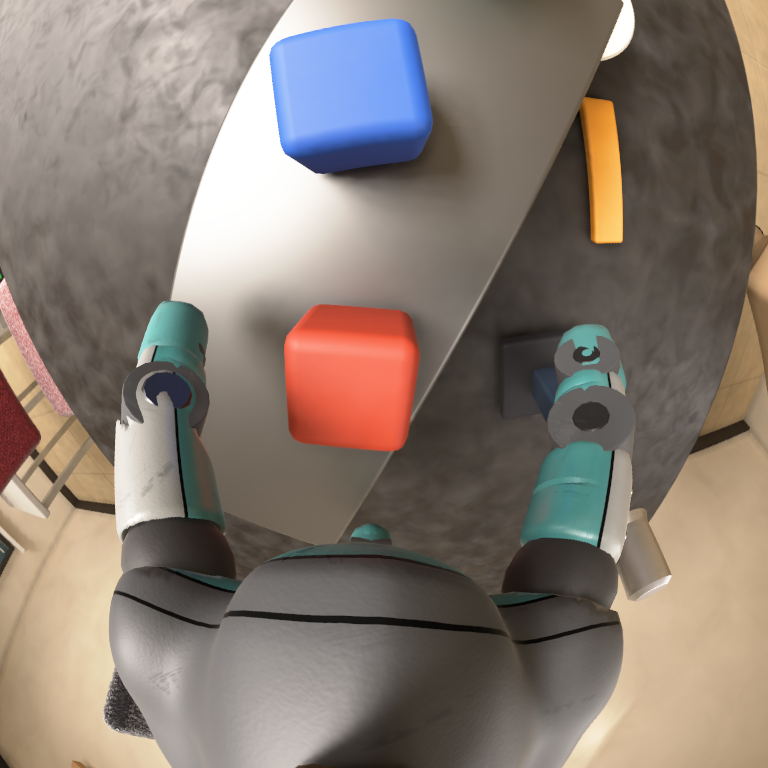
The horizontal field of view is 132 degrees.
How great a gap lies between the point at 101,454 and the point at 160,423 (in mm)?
2470

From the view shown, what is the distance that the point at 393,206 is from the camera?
11.2 cm

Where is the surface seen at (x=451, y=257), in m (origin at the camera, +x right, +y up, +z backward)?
(0.026, 0.049, -0.121)

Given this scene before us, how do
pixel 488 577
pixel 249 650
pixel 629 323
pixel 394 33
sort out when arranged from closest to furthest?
1. pixel 249 650
2. pixel 394 33
3. pixel 629 323
4. pixel 488 577

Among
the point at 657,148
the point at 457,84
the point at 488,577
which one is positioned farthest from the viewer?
the point at 488,577

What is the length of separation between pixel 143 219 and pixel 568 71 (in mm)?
316

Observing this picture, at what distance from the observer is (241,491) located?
180 millimetres

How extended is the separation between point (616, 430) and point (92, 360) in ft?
1.54

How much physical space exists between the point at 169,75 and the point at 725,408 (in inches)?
102.42

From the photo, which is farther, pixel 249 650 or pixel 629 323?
pixel 629 323

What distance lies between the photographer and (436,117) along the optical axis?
9.5cm

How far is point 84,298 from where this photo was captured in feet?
0.82

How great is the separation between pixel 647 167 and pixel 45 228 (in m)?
0.59

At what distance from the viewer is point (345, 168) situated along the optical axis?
0.322 feet

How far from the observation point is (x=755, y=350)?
3.441 ft

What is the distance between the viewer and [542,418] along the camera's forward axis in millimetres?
323

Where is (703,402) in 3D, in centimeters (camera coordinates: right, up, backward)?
(43.9, -2.5, -30.7)

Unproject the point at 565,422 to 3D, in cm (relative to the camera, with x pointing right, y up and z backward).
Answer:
(4.4, -0.9, -7.2)

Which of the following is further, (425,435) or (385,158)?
(425,435)

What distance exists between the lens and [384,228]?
0.12 metres

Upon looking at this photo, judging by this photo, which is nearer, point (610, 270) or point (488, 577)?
point (610, 270)

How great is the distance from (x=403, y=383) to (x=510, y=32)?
15.1 cm

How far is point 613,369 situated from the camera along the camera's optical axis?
0.08m
